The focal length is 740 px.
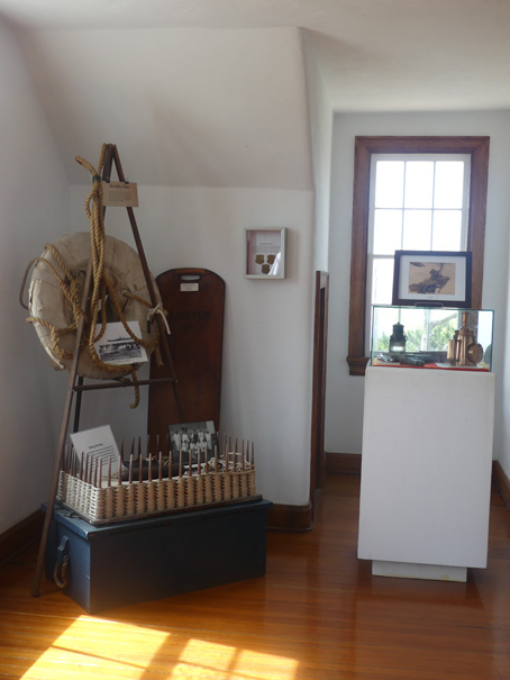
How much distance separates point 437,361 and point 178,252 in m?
1.64

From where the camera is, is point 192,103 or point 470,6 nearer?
point 470,6

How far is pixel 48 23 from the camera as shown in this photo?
11.5ft

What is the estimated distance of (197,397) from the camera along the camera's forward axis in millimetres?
4277

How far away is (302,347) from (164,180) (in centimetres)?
125

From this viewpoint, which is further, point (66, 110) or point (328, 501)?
point (328, 501)

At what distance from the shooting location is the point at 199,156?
409cm

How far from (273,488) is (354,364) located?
165 centimetres

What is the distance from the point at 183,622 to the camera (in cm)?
312

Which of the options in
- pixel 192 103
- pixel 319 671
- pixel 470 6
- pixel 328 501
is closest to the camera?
pixel 319 671

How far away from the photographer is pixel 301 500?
428 centimetres

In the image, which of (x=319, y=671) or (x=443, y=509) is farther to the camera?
(x=443, y=509)

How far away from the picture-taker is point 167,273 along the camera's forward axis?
4301 mm

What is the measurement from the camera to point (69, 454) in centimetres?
361

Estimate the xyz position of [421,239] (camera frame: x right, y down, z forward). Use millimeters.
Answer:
(1264, -757, 5605)

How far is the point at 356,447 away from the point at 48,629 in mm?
3211

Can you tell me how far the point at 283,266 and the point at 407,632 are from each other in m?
2.02

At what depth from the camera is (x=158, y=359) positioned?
3936mm

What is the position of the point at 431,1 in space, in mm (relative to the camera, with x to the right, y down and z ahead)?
(768, -1468, 3213)

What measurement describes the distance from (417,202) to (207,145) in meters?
2.16

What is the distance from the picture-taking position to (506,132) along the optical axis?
541 centimetres

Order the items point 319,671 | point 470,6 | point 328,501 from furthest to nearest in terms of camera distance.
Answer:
point 328,501 > point 470,6 > point 319,671

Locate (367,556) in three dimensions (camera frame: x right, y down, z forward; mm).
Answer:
(555, 1067, 3639)
